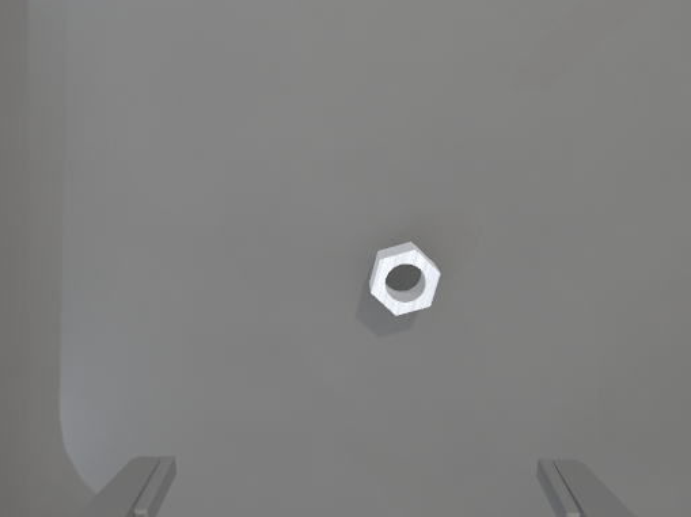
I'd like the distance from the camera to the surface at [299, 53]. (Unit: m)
0.132 m.

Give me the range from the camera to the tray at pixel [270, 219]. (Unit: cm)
14.3 cm.

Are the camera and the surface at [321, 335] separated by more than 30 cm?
No.

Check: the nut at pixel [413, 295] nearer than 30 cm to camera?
Yes.

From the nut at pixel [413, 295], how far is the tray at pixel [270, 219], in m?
0.043 m.

